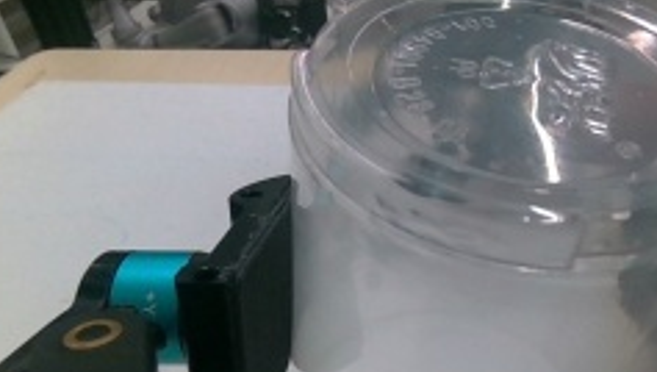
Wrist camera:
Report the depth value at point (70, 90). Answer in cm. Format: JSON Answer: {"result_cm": 60.8}
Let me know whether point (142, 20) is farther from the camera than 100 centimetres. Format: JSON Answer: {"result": true}
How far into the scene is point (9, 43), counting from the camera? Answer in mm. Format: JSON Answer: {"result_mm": 2173}
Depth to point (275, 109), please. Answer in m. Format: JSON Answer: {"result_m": 0.536}
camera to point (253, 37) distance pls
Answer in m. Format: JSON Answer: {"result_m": 2.014}
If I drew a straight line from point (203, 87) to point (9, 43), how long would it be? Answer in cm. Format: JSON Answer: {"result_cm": 187.7}
